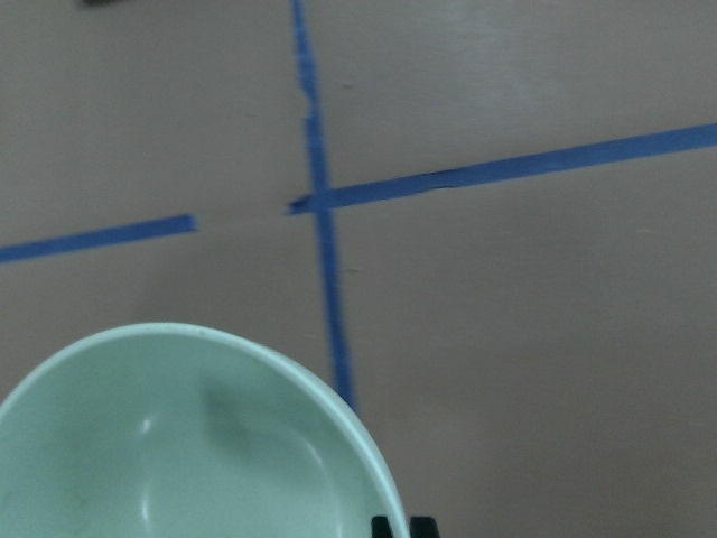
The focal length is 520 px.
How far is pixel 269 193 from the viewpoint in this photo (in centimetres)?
27.2

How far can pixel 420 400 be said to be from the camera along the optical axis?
242 millimetres

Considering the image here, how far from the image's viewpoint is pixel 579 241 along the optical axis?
9.25 inches

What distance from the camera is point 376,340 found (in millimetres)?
250

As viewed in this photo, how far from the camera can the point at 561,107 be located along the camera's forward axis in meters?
0.244

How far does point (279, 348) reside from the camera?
261mm

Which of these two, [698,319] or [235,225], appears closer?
[698,319]

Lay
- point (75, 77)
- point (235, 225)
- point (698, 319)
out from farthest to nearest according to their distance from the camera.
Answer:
point (75, 77) > point (235, 225) > point (698, 319)

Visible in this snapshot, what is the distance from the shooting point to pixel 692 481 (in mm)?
213

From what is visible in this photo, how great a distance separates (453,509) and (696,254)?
0.507 ft

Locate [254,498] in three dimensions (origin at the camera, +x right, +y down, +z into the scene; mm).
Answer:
(-40, 87, 196)

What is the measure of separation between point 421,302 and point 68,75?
25.2 cm

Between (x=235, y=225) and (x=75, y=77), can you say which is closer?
(x=235, y=225)

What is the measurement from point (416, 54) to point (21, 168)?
24.2 centimetres

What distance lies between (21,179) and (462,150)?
260 millimetres

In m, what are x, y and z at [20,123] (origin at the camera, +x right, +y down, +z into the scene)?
(-0.207, -0.088, 0.316)

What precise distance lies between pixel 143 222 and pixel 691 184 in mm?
273

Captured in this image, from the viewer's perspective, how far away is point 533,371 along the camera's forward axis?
23.3 centimetres

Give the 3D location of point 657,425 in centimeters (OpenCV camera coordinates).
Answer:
(12.6, 6.7, 21.9)

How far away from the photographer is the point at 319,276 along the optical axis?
261mm

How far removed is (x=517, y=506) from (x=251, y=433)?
4.77 inches

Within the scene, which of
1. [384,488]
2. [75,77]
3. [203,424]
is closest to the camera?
[384,488]

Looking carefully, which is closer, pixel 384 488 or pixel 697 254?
pixel 384 488
